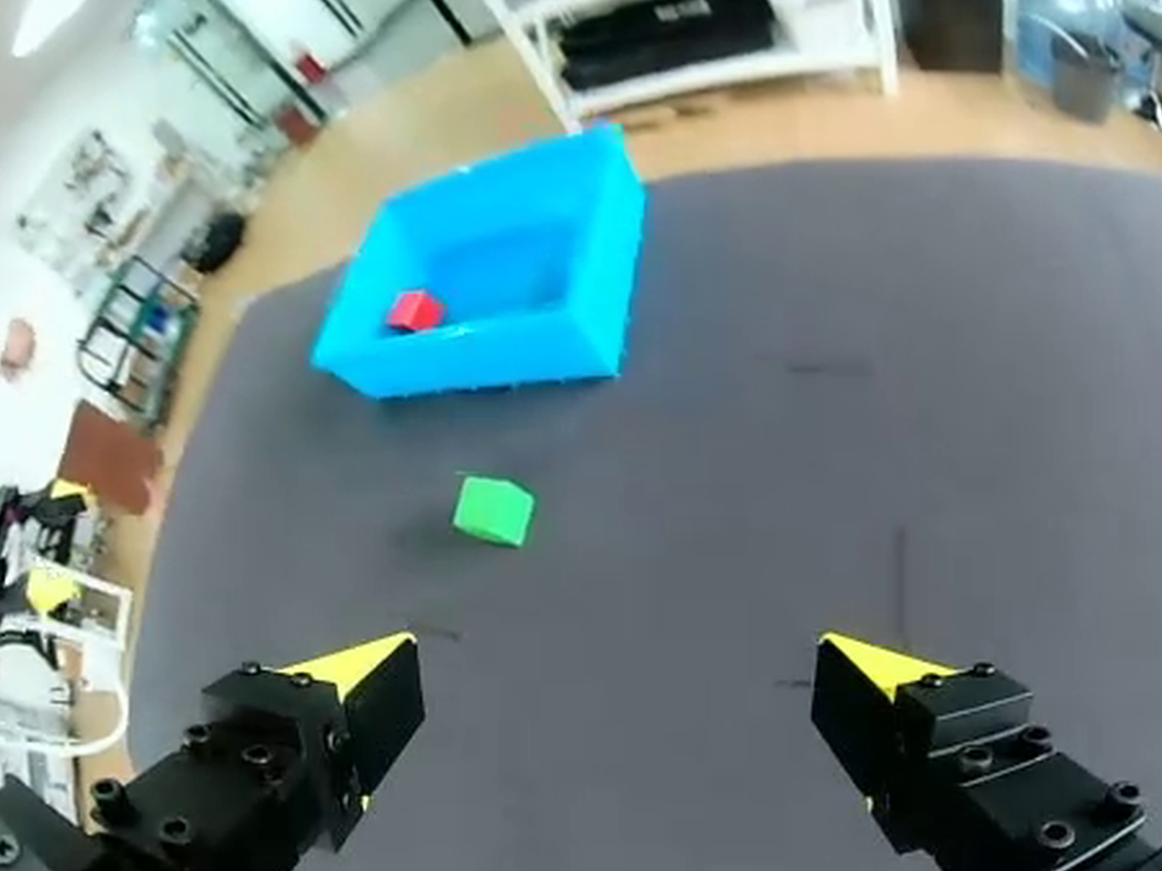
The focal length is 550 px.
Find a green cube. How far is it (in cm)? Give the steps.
Pixel: (495, 511)
Opposite edges: (460, 501), (530, 519)
Size in pixels = √((530 − 460)² + (519 − 501)²) = 72 px
Real size ≈ 4.1 cm
Distance = focal length × real size ÷ size in pixels = 550 × 4.1 ÷ 72 = 31.3 cm
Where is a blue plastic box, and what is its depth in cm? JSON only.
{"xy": [524, 240], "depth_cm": 41.2}
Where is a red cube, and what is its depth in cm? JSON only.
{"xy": [416, 313], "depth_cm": 38.2}
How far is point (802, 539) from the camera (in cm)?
25.3
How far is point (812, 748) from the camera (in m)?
0.213
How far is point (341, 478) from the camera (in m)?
0.389
